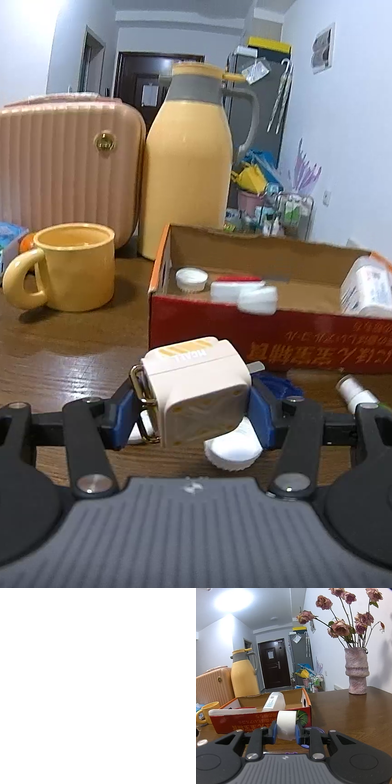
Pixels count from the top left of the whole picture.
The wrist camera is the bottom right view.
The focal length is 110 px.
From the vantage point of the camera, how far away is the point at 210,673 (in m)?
0.499

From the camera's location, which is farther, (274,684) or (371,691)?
(274,684)

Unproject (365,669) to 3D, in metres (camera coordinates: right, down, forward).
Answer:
(0.356, -0.091, 0.478)

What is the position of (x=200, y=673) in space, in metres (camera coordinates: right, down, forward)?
(-2.813, -0.459, 2.552)

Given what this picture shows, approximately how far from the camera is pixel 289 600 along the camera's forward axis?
2424 mm

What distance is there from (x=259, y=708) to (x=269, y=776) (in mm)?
498

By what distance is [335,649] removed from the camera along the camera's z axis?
1.320 metres

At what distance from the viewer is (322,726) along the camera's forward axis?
0.980 ft

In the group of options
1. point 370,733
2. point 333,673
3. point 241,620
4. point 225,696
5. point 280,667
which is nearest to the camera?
point 370,733

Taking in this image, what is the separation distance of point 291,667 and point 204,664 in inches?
133.57

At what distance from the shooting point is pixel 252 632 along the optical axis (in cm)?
416.1

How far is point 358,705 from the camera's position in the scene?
396mm

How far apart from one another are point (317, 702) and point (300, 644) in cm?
277.0

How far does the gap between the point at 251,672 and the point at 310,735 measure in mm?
536

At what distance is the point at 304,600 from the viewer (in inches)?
88.58

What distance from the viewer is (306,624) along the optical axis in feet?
9.018

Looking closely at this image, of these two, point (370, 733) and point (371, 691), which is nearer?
point (370, 733)

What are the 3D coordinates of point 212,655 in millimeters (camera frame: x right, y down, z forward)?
(-2255, -924, 2484)

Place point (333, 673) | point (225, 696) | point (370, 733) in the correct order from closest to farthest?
point (370, 733) → point (225, 696) → point (333, 673)

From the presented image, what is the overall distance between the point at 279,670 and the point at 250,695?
14.186 ft

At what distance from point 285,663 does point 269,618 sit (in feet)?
6.748

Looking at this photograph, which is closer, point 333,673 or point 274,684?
point 333,673

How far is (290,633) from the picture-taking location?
2930 millimetres
